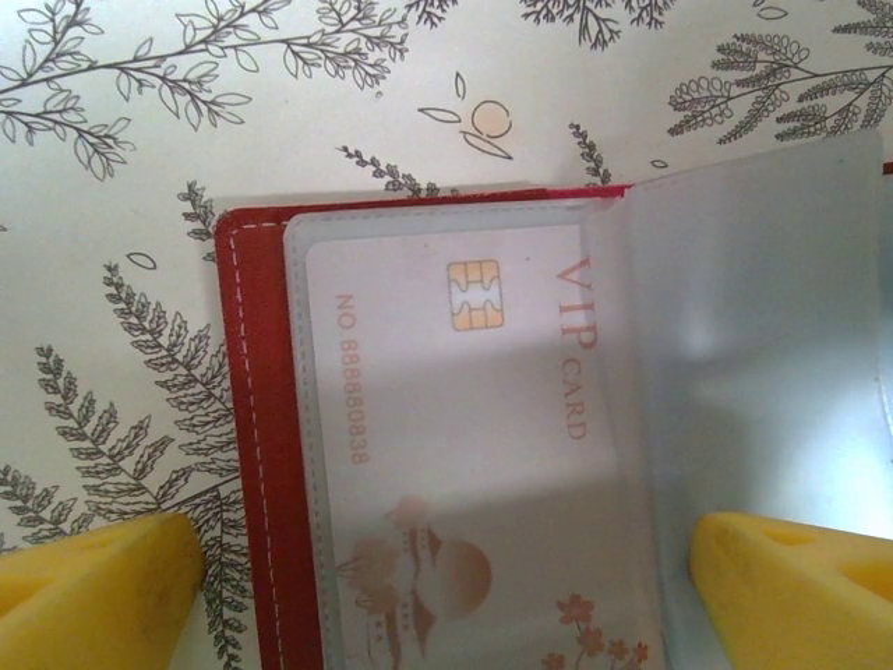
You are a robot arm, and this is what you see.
Along the tool's up/down axis, how far is the pale card printed VIP located at (x=461, y=405) from the gripper's pointing line? The pale card printed VIP located at (x=461, y=405) is 2.2 centimetres up.
Along the gripper's forward direction, how far do the fingertips have left to the pale card printed VIP located at (x=461, y=405)? The pale card printed VIP located at (x=461, y=405) is 0.7 centimetres ahead.
